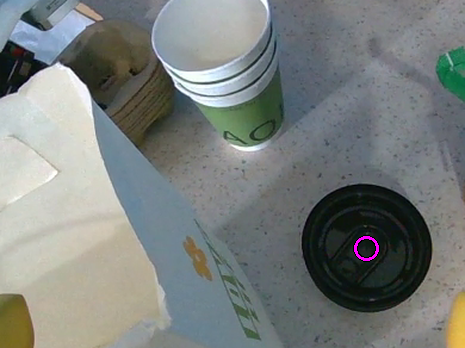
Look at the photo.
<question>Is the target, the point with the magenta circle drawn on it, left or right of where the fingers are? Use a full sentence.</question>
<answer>With the gripper as reference, the point with the magenta circle drawn on it sits to the right.</answer>
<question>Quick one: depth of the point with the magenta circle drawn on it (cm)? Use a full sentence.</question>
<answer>Relative to the camera, the point with the magenta circle drawn on it sits at a depth of 34.7cm.</answer>
